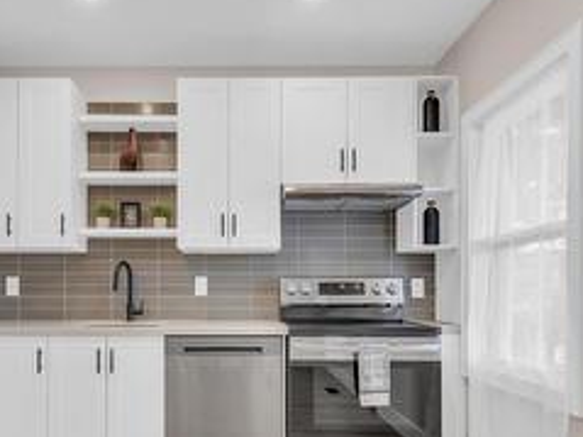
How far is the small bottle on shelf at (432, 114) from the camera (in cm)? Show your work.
Edge pixels: (431, 89), (431, 133)
Physical span ≈ 25.7 cm
Span in the image = 133 - 89 = 44 px
Focal length ≈ 610 px
Distance from the camera = focal length * physical span / span in the image = 610 * 25.7 / 44 = 356.3 cm
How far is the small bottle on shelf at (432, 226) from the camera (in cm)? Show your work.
Edge pixels: (431, 200), (431, 246)
Physical span ≈ 27.4 cm
Span in the image = 246 - 200 = 46 px
Distance from the camera = focal length * physical span / span in the image = 610 * 27.4 / 46 = 363.3 cm
